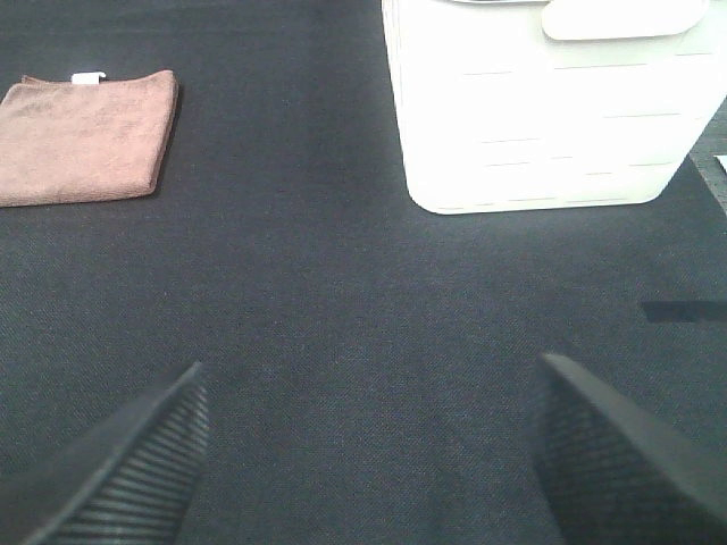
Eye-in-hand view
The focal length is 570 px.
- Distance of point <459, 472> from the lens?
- 332 millimetres
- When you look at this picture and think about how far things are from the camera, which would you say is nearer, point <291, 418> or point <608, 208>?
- Point <291, 418>
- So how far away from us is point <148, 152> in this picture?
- 501 millimetres
